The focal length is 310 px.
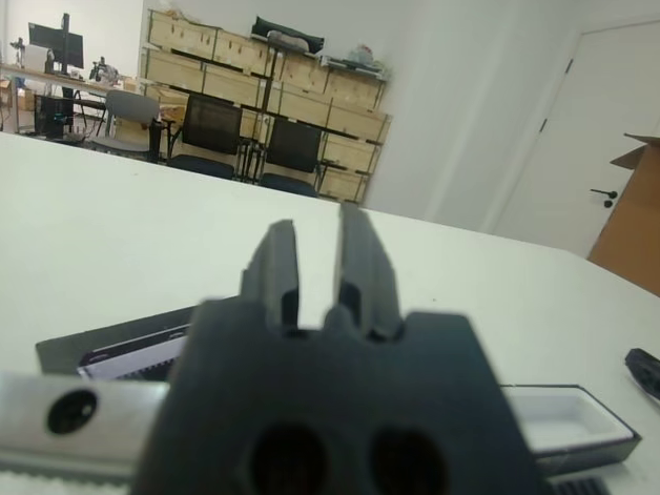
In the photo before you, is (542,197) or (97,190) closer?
(97,190)

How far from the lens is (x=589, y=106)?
2123mm

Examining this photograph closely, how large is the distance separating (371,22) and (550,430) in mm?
2929

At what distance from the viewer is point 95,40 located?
2.659m

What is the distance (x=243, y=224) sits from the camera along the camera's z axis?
0.430m

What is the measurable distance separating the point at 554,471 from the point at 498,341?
148mm

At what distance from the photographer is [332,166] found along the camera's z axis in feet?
8.558

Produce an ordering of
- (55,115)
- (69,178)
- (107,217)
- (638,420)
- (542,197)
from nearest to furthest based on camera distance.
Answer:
(638,420) → (107,217) → (69,178) → (542,197) → (55,115)

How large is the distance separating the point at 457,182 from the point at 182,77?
2.371 meters

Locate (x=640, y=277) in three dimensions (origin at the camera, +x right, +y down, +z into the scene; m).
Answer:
(1.409, 0.139, 1.444)

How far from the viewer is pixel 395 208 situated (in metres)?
2.732

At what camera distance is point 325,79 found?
246.3 cm

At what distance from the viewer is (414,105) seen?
2492mm

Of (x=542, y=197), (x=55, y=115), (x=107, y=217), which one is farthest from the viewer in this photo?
(x=55, y=115)

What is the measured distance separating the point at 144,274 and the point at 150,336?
123mm

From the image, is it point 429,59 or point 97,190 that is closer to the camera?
point 97,190

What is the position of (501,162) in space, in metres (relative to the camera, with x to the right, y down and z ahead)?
(1.398, -0.695, 2.610)

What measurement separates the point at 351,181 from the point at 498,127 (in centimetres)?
122.0

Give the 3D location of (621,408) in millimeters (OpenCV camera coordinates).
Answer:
(236, 130, 253)

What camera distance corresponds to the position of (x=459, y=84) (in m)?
2.457

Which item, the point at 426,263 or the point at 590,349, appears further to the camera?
the point at 426,263

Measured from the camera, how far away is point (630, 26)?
1.924 meters

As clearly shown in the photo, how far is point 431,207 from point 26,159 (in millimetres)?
2656
